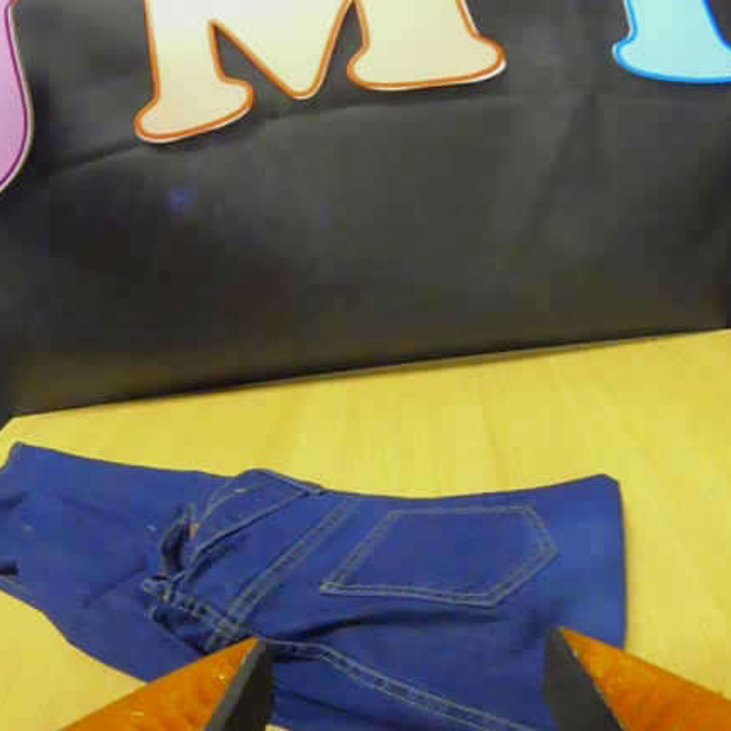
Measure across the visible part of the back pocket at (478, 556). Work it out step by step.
Actual span ~ 12.6 cm
Opposite edges: (349, 556), (554, 556)
Apparent span = 554 - 349 = 205 px
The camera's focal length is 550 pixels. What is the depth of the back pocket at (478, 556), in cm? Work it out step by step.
Distance from the camera = focal length * actual span / apparent span = 550 * 12.6 / 205 = 33.8 cm
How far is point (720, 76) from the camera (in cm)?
39.8
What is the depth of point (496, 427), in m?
0.502
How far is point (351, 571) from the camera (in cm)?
31.3
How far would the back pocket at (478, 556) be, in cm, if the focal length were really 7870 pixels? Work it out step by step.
Distance from the camera = focal length * actual span / apparent span = 7870 * 12.6 / 205 = 483.7 cm
